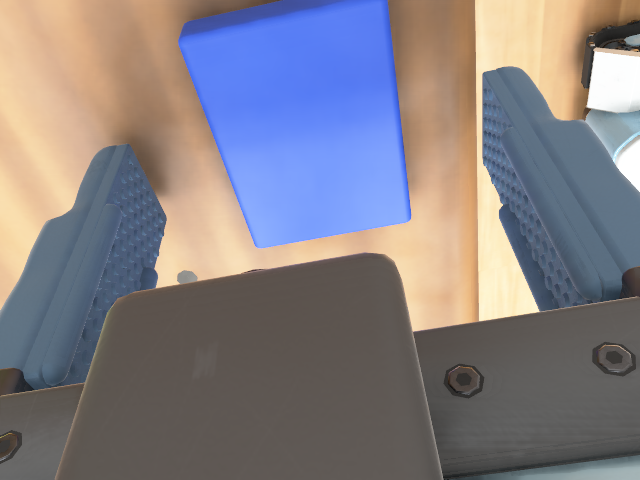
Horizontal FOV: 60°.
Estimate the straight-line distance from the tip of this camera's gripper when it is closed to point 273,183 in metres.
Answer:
0.014

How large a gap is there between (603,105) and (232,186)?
95.6 cm

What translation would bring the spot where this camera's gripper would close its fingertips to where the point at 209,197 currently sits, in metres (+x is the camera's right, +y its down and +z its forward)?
(-0.032, 0.012, 0.019)

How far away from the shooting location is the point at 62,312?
0.107 meters

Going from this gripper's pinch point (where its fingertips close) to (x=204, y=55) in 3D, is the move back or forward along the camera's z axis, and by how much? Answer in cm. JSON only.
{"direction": "back", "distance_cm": 2.4}

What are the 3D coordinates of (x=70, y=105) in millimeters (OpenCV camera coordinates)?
(-68, -37, 152)

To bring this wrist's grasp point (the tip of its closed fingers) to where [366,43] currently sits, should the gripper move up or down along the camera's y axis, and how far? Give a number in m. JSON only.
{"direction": "up", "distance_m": 0.022}

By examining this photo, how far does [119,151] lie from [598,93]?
3.182ft

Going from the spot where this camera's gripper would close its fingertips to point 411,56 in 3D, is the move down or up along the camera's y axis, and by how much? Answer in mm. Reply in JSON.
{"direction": "up", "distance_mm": 24}

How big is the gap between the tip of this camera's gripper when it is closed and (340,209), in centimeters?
2.0

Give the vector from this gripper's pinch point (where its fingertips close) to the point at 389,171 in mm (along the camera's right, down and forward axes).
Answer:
(22, 6, 1)

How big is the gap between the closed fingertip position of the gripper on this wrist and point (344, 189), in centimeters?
1.5

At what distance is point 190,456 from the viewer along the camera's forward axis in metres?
0.044

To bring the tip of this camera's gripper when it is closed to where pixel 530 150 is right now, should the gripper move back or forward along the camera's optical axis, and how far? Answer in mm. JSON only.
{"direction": "back", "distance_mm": 42}

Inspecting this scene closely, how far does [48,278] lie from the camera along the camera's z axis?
0.114 m

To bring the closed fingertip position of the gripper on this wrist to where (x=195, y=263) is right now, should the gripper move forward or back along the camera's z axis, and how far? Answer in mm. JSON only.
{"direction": "forward", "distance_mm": 38}

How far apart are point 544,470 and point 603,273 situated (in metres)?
0.040

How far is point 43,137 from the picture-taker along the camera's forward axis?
0.158 m

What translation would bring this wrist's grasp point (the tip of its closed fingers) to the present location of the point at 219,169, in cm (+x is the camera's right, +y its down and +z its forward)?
(-2.8, 0.4, 1.2)

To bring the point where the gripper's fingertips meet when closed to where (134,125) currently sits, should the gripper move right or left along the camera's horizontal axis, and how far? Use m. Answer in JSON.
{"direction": "left", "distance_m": 0.050}
